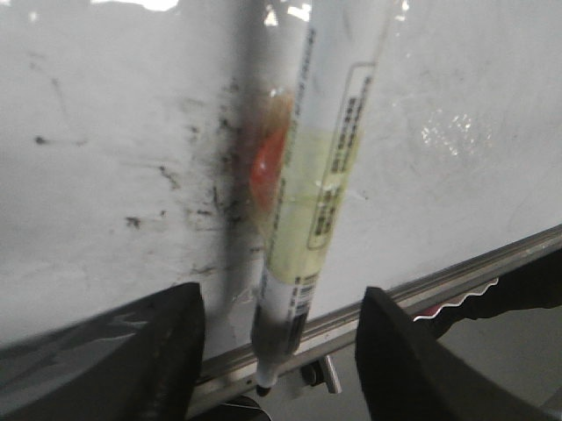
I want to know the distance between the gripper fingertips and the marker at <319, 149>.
5.1 cm
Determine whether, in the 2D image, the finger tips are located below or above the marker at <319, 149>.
below
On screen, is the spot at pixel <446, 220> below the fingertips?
no
